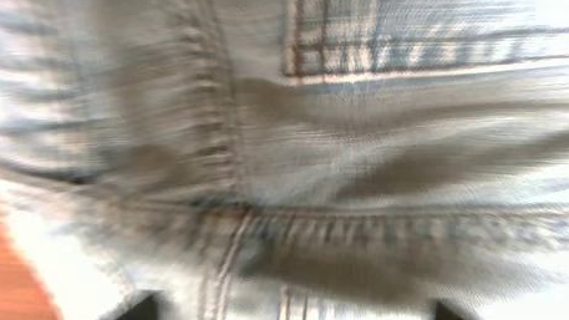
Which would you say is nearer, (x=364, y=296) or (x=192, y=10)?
(x=192, y=10)

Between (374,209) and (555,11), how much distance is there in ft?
0.246

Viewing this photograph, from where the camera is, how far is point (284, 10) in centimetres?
10.5

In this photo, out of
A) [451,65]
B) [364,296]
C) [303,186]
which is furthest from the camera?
[364,296]

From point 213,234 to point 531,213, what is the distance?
110mm

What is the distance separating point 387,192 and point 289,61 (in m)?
0.053

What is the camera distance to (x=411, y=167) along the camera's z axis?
124 mm

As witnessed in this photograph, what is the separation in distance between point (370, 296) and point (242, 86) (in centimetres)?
10.0

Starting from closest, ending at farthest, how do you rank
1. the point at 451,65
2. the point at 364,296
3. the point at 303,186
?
the point at 451,65
the point at 303,186
the point at 364,296

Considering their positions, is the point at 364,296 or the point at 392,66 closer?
the point at 392,66

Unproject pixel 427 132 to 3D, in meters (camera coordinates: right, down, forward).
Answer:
(0.042, -0.008, 0.116)

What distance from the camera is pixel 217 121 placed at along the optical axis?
0.125 metres

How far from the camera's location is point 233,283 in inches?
6.63

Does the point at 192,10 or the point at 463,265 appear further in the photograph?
the point at 463,265

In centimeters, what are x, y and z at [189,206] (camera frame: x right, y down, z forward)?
(-3.4, 1.7, 14.6)

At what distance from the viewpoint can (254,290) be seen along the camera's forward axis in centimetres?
16.9

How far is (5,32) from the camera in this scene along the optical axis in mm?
119

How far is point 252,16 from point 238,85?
0.020 metres

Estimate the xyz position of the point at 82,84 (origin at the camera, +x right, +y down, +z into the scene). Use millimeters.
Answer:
(-61, -23, 125)

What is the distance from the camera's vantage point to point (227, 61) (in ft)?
0.375

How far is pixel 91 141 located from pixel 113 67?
0.097 feet

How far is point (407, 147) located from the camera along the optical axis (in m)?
0.120

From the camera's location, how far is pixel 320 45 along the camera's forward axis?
10.8cm
